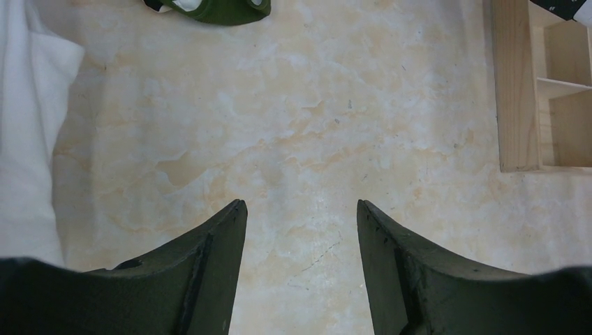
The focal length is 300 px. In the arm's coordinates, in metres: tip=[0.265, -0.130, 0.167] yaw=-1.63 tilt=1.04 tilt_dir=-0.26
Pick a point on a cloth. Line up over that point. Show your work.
Cloth: at (40, 57)
Going straight down, the gripper lands at: (249, 207)
Offset right in the picture ≈ -0.135 m
Offset up in the picture ≈ 0.082 m
Picture right, in the arm's axes = (cos(yaw), sin(yaw)) = (cos(-1.63), sin(-1.63)) = (-0.059, -0.998)
Picture up, in the arm's axes = (-sin(yaw), cos(yaw)) = (0.998, -0.059)
Move = offset right × picture right + offset up × picture up = -0.135 × (-0.059, -0.998) + 0.082 × (0.998, -0.059) = (0.090, 0.130) m
Target = tip + move = (0.265, -0.130) + (0.090, 0.130) = (0.355, 0.000) m
Distance to move = √(0.090² + 0.130²) = 0.158 m
Lined up before moving (within 0.02 m)? 0.158 ≥ 0.02, so no
